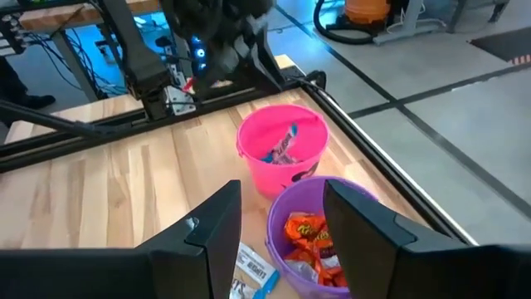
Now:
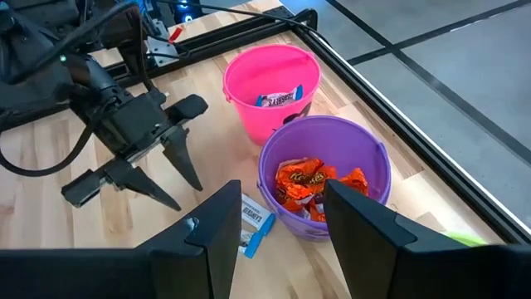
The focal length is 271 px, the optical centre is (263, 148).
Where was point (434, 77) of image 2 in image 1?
[437, 133]
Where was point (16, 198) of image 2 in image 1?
[25, 234]
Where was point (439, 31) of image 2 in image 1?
[441, 89]
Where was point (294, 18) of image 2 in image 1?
[305, 78]
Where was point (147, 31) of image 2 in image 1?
[170, 81]
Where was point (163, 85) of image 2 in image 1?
[178, 132]
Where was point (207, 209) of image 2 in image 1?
on the gripper
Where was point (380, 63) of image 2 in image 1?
[384, 117]
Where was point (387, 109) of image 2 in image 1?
[391, 169]
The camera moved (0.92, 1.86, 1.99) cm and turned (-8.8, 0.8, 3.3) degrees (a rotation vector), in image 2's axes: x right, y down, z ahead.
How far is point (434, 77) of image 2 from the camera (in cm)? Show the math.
Match in image 1: (437, 133)
Lens distortion: small
Corrected for the turn = (437, 133) rotated by (8.8, -0.8, -3.3) degrees = (433, 81)
Shift in y = 81 - 77 = 4 px, too small to triangulate
Estimated depth ~ 171.9 cm
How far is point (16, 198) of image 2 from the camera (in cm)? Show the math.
Match in image 1: (25, 234)
Lens distortion: small
Corrected for the turn = (25, 234) rotated by (8.8, -0.8, -3.3) degrees = (32, 204)
Shift in x = 32 - 16 = 16 px
Pixels from centre = 32 - 263 = -231 px
Depth = (focal length * move right - pixels from centre * move ahead) / shift = (271 * 0.92 - (-231) * 1.99) / 16 = (249.32 - (-459.69)) / 16 = 709.01 / 16 = 44.3 cm
